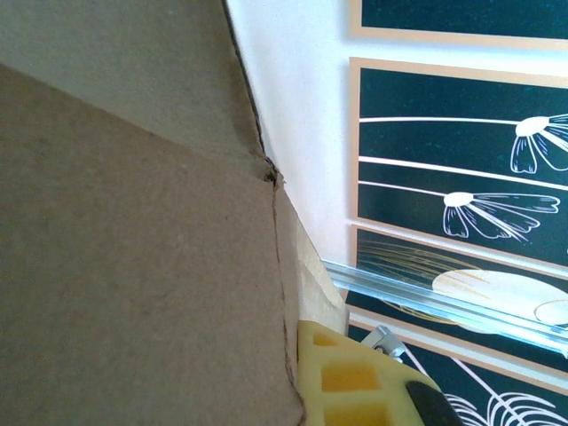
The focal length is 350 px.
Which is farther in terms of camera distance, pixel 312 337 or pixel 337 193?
pixel 337 193

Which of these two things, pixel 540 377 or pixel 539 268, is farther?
pixel 540 377

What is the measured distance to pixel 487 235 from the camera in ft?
1.684

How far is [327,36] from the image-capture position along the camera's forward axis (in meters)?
0.322

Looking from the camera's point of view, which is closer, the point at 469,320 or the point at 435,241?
the point at 435,241

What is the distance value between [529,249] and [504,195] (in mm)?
140

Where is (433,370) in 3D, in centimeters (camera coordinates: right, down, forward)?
(31.7, 32.6, 73.1)

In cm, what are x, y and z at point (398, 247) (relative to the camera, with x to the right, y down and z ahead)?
(21.5, 6.0, 65.2)

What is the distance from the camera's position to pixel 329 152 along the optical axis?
0.473 meters

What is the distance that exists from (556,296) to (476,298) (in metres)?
0.147

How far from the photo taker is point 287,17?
31.7cm

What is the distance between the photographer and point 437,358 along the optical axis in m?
0.740

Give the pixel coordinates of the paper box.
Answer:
(133,266)

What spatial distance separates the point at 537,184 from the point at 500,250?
176 mm

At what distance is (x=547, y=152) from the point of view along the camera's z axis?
348 mm

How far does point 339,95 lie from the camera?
380 millimetres

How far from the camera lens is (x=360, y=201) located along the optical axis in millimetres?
556

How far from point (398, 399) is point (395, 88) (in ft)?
1.122
